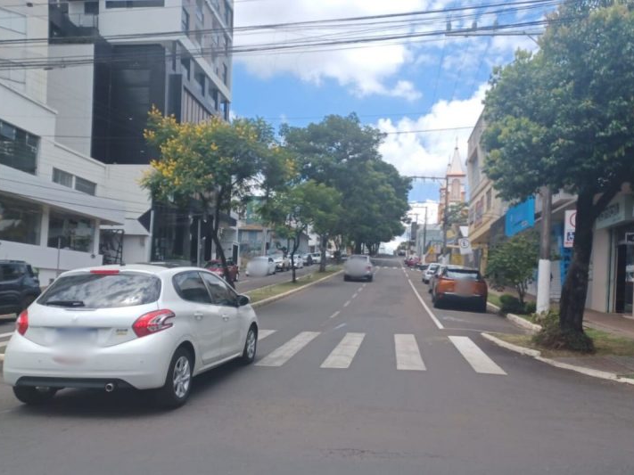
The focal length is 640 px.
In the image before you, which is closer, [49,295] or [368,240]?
[49,295]

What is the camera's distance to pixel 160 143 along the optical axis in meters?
22.9

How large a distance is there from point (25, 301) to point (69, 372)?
40.8 ft

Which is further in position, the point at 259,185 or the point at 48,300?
the point at 259,185

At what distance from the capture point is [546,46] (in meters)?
12.1

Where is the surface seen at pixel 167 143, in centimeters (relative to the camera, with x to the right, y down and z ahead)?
(-503, -315, 2165)

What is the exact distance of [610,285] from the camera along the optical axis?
915 inches

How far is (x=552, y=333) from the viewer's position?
12.7 m

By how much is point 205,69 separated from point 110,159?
10.8 m

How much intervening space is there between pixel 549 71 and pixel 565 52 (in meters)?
0.42

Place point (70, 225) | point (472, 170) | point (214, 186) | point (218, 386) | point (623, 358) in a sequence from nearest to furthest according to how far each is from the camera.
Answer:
point (218, 386)
point (623, 358)
point (214, 186)
point (70, 225)
point (472, 170)

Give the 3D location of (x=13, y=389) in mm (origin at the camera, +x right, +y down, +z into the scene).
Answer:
(-3339, 1679, 7101)

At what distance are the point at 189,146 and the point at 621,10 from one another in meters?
13.9

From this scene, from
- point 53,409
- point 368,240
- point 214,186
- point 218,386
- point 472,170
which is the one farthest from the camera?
point 368,240

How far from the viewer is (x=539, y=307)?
17.2 m

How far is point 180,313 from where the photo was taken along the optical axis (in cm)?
738

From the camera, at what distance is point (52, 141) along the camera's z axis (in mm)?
33654

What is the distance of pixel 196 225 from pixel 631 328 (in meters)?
37.5

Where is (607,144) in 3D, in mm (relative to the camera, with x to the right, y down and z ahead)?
(5000, -1596, 11068)

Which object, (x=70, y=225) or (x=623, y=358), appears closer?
(x=623, y=358)

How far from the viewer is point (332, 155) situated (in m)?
43.7

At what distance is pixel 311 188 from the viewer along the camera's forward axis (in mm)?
34844

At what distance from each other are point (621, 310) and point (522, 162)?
1335cm
